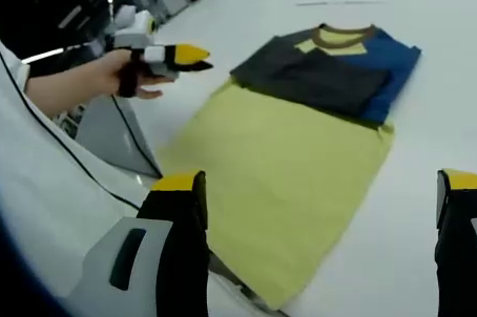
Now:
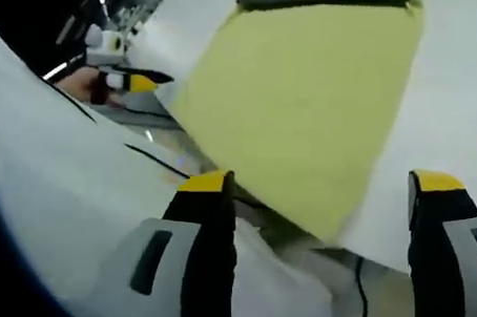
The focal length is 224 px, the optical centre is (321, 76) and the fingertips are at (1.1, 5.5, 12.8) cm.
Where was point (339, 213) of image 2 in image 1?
[287, 292]
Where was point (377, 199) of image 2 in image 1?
[321, 286]
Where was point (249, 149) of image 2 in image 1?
[222, 223]
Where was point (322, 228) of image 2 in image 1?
[273, 299]
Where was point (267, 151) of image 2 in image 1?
[236, 230]
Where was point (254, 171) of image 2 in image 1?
[224, 241]
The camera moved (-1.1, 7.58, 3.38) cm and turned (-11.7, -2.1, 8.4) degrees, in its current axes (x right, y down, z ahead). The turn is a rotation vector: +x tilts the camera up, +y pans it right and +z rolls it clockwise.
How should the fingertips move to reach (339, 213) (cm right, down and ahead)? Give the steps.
Match in image 1: (287, 292)
Lens distortion: too large to triangulate
Depth by eye ~ 14.2 cm
Right of the camera ~ 1.3 cm
Down from the camera ~ 10.1 cm
From the fingertips = (right, down, depth) - fingertips = (1.3, 10.1, 14.2) - (1.1, 5.5, 12.8) = (0.2, 4.6, 1.4) cm
Between the fingers? no
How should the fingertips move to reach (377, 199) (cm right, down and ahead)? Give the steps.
Match in image 1: (321, 286)
Lens distortion: too large to triangulate
Depth by eye ~ 13.7 cm
Right of the camera ~ 4.0 cm
Down from the camera ~ 8.7 cm
From the fingertips = (right, down, depth) - fingertips = (4.0, 8.7, 13.7) - (1.1, 5.5, 12.8) = (2.9, 3.2, 0.9) cm
Between the fingers? no
